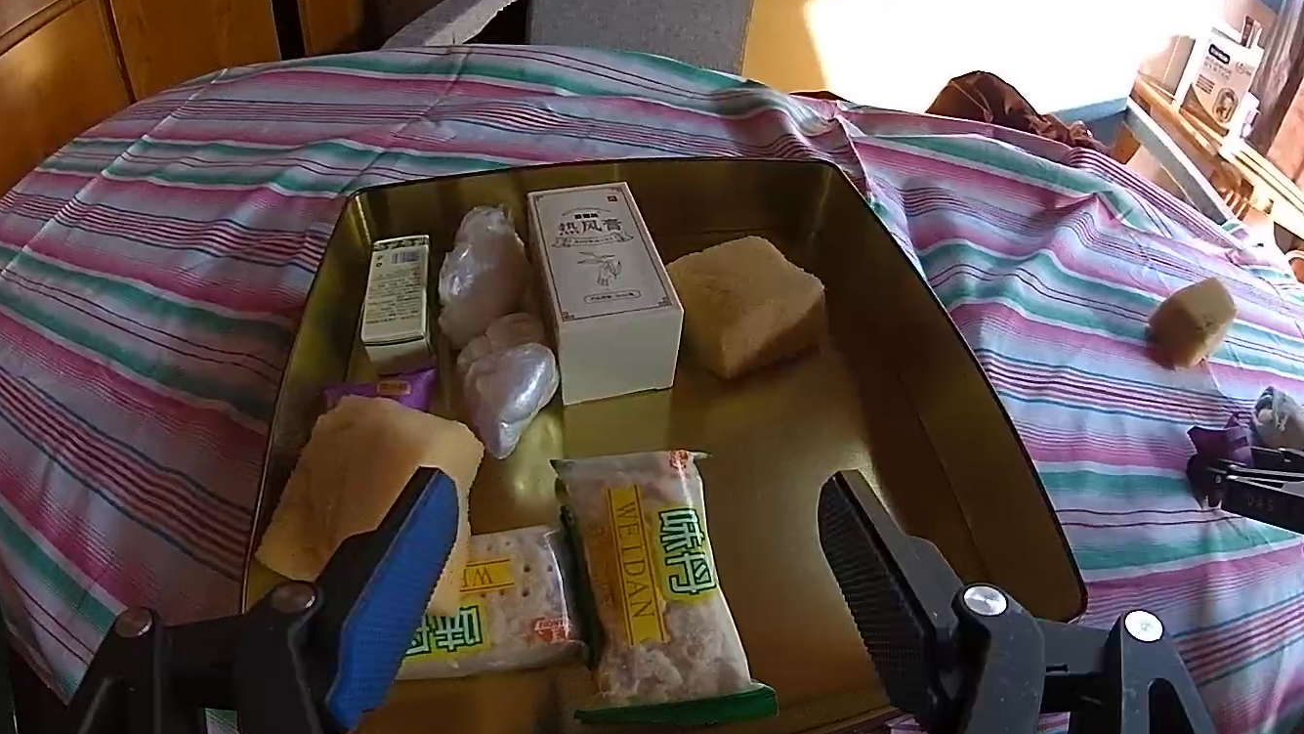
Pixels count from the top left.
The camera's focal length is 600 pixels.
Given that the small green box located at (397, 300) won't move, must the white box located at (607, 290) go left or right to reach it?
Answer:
left
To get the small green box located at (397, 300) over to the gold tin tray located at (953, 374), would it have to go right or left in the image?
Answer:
right
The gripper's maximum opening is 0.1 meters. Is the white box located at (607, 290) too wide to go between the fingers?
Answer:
no
